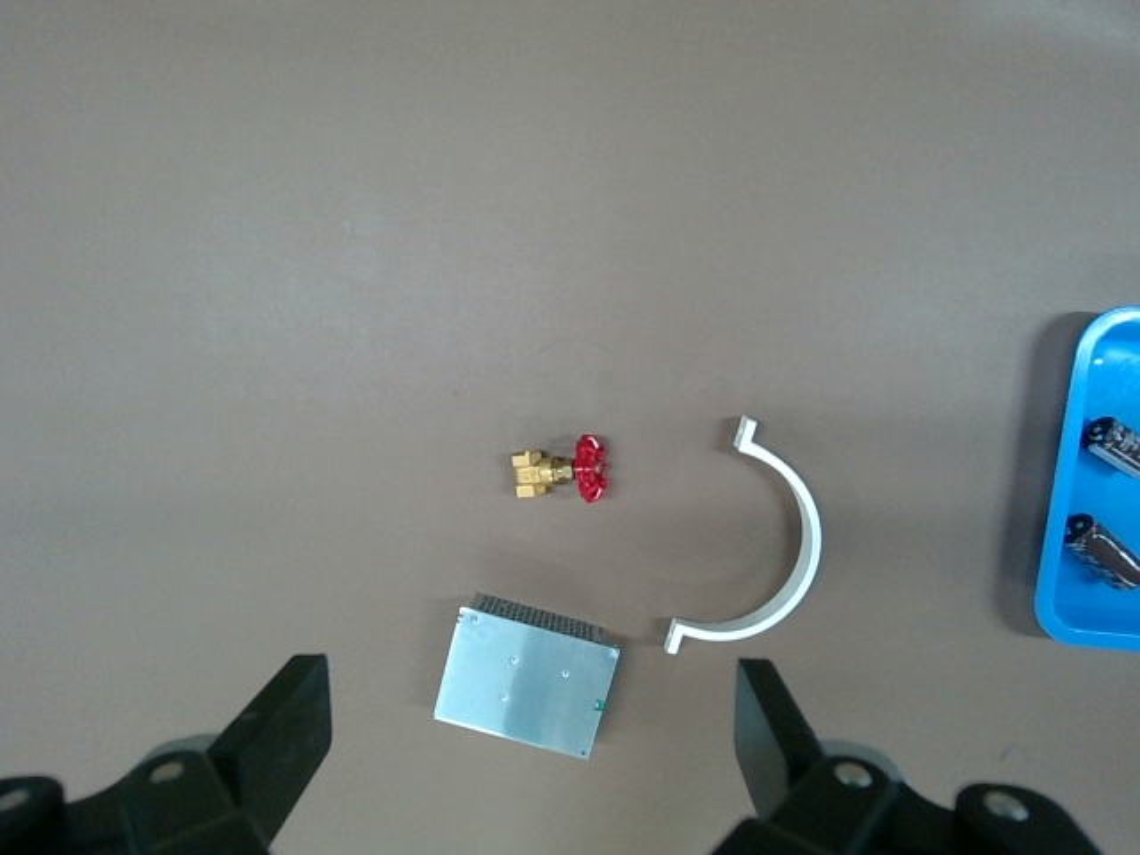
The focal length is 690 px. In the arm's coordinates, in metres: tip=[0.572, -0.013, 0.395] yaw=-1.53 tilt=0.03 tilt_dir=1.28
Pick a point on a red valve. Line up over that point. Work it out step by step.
Red valve: at (592, 464)
Spot straight below the gripper: (576, 480)
Error right in the picture ≈ 0.013 m
Error up in the picture ≈ 0.012 m
Picture right, in the arm's axes = (cos(yaw), sin(yaw)) = (cos(-1.53), sin(-1.53)) = (0.041, -0.999)
Picture up, in the arm's axes = (-sin(yaw), cos(yaw)) = (0.999, 0.041)
Move = error right × picture right + error up × picture up = 0.013 × (0.041, -0.999) + 0.012 × (0.999, 0.041) = (0.013, -0.012) m
Target = tip + move = (0.572, -0.013) + (0.013, -0.012) = (0.585, -0.025) m
Length of the move = √(0.013² + (-0.012)²) = 0.018 m
Already lined up (within 0.02 m)? 0.018 < 0.02, so yes
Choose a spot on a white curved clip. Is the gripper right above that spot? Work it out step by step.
White curved clip: at (789, 595)
Spot straight below the gripper: (576, 480)
Error right in the picture ≈ 0.167 m
Error up in the picture ≈ -0.099 m
Picture right, in the arm's axes = (cos(yaw), sin(yaw)) = (cos(-1.53), sin(-1.53)) = (0.041, -0.999)
Picture up, in the arm's axes = (-sin(yaw), cos(yaw)) = (0.999, 0.041)
Move = error right × picture right + error up × picture up = 0.167 × (0.041, -0.999) + (-0.099) × (0.999, 0.041) = (-0.092, -0.171) m
Target = tip + move = (0.572, -0.013) + (-0.092, -0.171) = (0.480, -0.184) m
Length of the move = √((-0.092)² + (-0.171)²) = 0.194 m
Lined up (within 0.02 m)? 0.194 ≥ 0.02, so no
